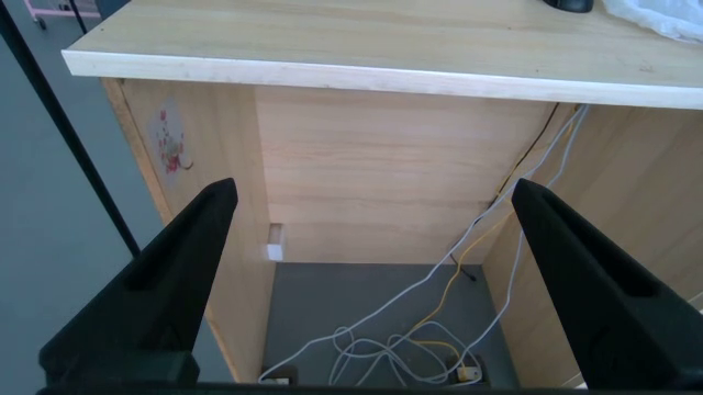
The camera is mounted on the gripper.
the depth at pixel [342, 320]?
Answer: About 1176 millimetres.
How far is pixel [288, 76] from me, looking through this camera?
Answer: About 251 millimetres.
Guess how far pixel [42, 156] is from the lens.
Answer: About 1533 millimetres.
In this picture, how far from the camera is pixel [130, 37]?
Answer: About 259 millimetres.
